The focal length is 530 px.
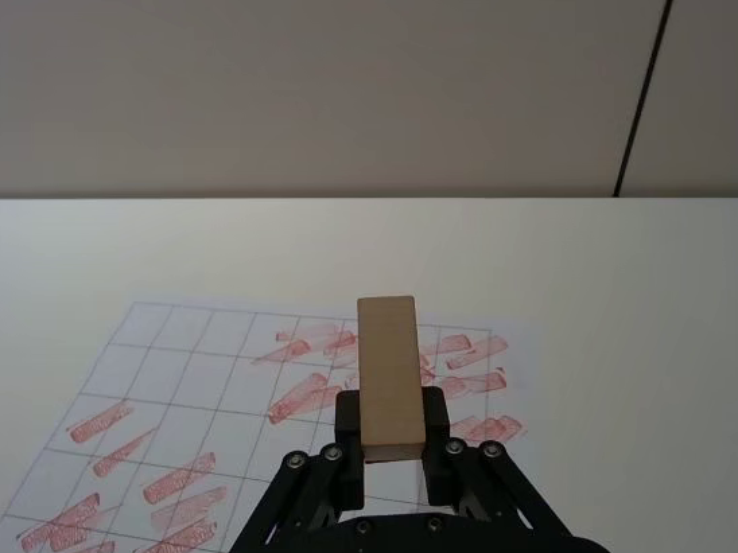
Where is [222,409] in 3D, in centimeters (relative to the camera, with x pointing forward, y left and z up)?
(33.6, 9.2, -8.4)

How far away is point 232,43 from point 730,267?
15.35 inches

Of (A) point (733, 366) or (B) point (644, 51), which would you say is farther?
(B) point (644, 51)

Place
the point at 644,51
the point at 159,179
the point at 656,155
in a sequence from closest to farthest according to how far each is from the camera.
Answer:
1. the point at 644,51
2. the point at 656,155
3. the point at 159,179

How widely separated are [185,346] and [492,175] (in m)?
0.283

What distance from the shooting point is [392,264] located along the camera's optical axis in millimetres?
403

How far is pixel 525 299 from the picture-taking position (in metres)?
0.369

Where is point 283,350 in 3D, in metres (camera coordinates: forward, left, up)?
(0.362, 0.058, -0.050)

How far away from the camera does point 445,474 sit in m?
0.151

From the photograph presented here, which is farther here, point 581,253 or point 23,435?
point 581,253

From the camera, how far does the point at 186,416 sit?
33.6 cm

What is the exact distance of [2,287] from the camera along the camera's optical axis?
1.413 feet

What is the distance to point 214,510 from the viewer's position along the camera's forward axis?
11.64 inches

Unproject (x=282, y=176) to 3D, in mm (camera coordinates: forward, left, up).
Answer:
(476, 78, 90)

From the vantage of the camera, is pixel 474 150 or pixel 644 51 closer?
pixel 644 51

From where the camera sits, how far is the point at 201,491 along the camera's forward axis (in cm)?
30.3

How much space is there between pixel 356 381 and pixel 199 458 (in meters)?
0.104

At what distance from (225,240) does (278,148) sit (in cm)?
9.0

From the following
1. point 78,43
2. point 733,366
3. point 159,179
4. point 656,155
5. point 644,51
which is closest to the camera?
point 733,366

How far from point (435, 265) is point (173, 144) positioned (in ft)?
0.826

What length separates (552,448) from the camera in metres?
0.299

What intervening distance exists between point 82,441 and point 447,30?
0.359m

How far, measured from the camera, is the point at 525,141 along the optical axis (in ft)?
1.393
